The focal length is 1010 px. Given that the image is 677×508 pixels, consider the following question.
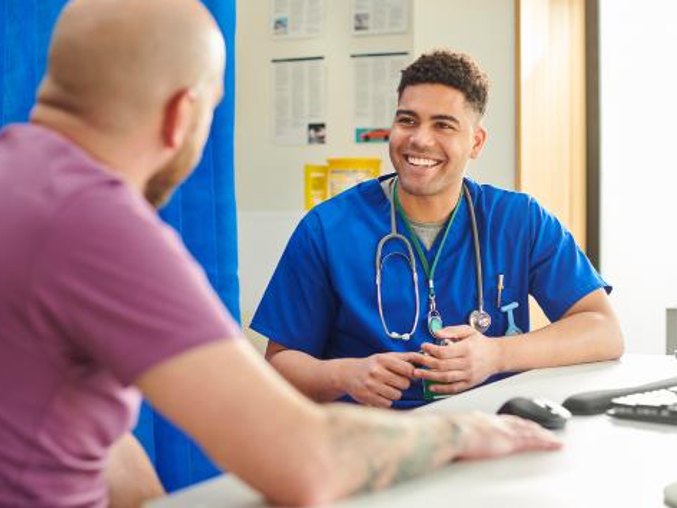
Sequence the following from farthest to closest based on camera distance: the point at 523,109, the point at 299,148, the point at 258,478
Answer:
the point at 299,148
the point at 523,109
the point at 258,478

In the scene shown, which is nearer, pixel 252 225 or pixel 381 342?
pixel 381 342

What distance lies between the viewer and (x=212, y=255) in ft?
7.40

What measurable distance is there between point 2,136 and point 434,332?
3.77 feet

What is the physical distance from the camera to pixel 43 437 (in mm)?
840

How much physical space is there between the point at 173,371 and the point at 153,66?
28 centimetres

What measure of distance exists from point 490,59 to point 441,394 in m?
1.78

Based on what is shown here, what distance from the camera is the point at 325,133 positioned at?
12.4 feet

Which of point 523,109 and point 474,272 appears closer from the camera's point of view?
point 474,272

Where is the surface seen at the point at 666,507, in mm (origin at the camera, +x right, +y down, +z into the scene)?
(300, 231, 926)

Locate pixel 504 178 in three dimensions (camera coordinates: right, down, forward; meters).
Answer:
(0.54, -0.25, 3.32)

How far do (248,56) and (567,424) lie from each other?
112 inches

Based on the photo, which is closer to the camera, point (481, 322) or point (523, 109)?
point (481, 322)

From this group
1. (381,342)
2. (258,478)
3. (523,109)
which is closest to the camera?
(258,478)

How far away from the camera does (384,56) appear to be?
3.67m

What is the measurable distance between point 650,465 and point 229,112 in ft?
4.88

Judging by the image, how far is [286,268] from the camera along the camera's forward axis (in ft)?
6.82

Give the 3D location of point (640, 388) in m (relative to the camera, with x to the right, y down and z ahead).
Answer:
(0.44, 0.20, 1.47)

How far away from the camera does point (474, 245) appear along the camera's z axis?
207 centimetres

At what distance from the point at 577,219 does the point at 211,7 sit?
1.99m

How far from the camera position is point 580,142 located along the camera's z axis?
3.90m

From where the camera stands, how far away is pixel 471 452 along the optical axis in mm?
1026

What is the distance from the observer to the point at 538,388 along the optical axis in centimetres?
160
